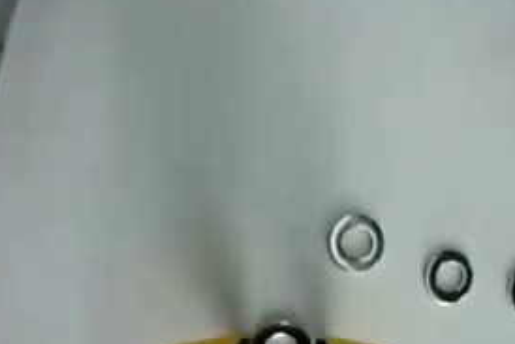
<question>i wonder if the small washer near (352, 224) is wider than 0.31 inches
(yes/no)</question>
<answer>Yes.</answer>
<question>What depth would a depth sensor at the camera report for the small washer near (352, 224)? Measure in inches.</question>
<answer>Roughly 5.3 inches.</answer>
